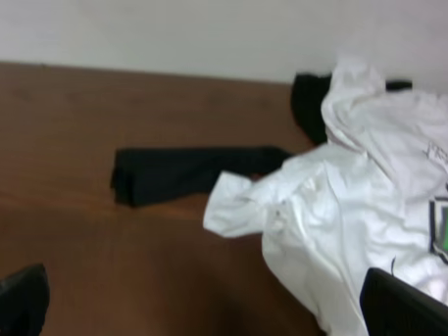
> Give the depth of the black garment near (161, 174) relative to the camera.
Options: 38.3 centimetres | 56.4 centimetres | 82.9 centimetres
38.3 centimetres
> In the approach direction, what's the distance between the fingertips and the white cloth near (337, 209)?
Options: 23.1 centimetres | 49.7 centimetres
23.1 centimetres
> how far sideways is the white cloth near (337, 209) from the tool tip
Options: 14.4 centimetres left | 14.4 centimetres right
14.4 centimetres right
> Does the black garment near (161, 174) lie left or right of the jaws?
Options: left | right
left
